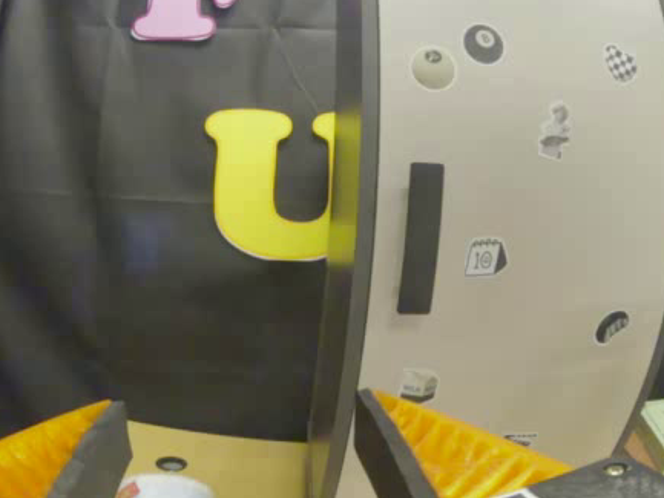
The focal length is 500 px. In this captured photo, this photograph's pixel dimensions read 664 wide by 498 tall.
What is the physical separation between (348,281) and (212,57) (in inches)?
26.64

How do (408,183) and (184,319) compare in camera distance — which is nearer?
(408,183)

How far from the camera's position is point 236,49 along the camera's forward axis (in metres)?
0.908

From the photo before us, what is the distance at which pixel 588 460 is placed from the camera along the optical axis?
20.81 inches

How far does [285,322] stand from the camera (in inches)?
37.00

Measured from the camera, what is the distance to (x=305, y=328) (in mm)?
943

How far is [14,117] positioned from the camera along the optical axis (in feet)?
2.665

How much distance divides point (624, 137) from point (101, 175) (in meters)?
0.876

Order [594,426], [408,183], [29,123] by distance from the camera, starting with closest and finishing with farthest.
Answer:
[408,183] < [594,426] < [29,123]

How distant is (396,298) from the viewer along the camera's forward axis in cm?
47.2

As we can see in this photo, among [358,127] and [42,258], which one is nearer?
[358,127]

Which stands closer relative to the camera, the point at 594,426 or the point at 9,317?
the point at 594,426

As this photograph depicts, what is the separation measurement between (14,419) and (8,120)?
2.477ft

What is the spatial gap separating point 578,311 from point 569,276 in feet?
0.162

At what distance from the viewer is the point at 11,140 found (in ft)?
2.670

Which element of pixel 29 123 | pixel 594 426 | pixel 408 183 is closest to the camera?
pixel 408 183

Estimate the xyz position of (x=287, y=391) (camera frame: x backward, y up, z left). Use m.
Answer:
(-0.961, -0.332, 0.079)

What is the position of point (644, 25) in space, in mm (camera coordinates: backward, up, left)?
(-452, 273, -403)

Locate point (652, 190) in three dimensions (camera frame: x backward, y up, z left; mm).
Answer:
(-482, 53, -379)

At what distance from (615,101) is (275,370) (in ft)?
2.584

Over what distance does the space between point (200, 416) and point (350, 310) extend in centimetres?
64.9

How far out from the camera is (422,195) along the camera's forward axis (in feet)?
1.411

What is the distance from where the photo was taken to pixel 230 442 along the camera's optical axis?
0.947 metres
